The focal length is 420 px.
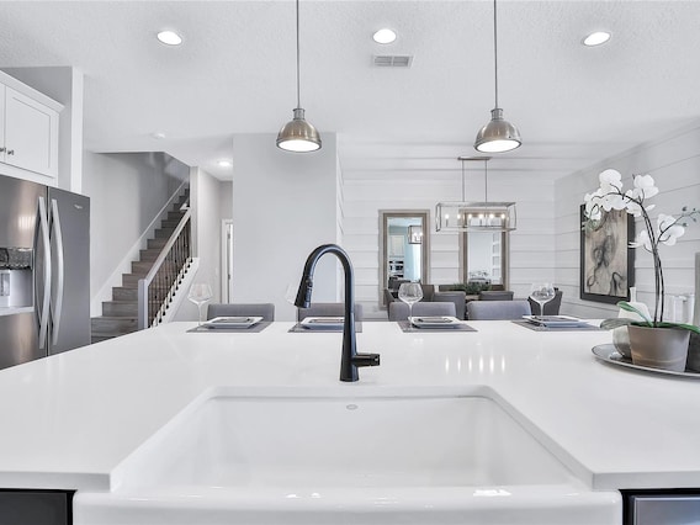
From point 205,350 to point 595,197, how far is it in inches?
52.3

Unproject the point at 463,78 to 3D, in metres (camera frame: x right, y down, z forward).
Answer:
(0.84, -1.36, 3.07)

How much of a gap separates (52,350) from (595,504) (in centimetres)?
290

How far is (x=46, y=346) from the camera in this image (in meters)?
2.50

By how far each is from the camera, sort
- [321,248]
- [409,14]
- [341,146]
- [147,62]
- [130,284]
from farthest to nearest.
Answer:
[130,284]
[341,146]
[147,62]
[409,14]
[321,248]

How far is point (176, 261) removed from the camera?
647 centimetres

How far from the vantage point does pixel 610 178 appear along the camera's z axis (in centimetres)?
113

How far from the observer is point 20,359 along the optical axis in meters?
2.33

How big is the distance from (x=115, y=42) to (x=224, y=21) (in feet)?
2.59

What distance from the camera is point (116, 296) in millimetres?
5830

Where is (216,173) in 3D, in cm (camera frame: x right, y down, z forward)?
(-212, -142, 663)

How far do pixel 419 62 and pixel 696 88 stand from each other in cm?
227

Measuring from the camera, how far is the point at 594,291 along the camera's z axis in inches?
222

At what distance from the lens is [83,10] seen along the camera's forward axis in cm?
229

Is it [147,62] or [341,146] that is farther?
[341,146]

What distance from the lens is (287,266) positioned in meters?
4.44

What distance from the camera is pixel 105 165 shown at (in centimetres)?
566

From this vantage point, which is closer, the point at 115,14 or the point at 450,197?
the point at 115,14

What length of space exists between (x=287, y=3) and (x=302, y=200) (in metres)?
2.32

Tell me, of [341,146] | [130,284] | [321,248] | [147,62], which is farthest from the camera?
[130,284]

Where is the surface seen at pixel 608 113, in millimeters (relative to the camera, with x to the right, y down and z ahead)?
(2375, -1365, 3795)

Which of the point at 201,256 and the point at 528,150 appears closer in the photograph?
the point at 528,150

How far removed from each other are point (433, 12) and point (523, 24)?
55 centimetres
